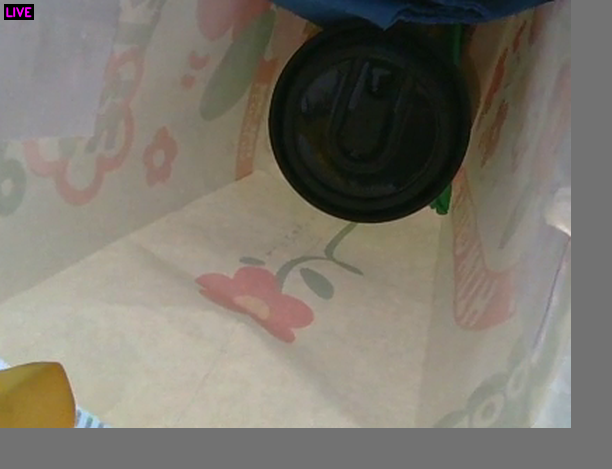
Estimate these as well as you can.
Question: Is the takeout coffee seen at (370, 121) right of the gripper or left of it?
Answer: right

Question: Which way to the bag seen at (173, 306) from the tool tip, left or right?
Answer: left

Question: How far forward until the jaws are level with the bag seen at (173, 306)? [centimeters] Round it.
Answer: 6

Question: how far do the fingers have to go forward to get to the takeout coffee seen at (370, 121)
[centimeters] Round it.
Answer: 15

